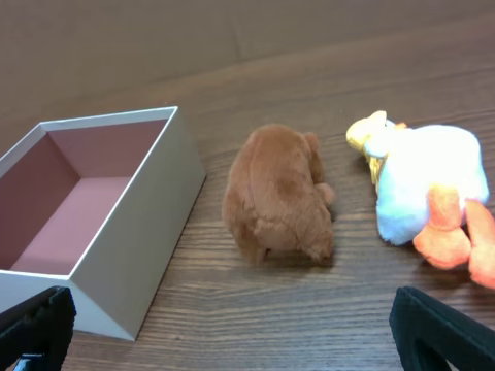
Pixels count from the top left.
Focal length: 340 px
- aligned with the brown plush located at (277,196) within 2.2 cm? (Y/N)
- N
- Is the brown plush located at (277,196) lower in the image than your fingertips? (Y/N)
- N.
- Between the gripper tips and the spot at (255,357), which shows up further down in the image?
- In the image, the spot at (255,357) appears further down.
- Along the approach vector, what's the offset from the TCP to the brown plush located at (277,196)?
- 13.9 cm in the pointing direction.
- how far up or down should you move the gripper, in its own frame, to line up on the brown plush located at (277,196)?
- Go 3.4 cm down.
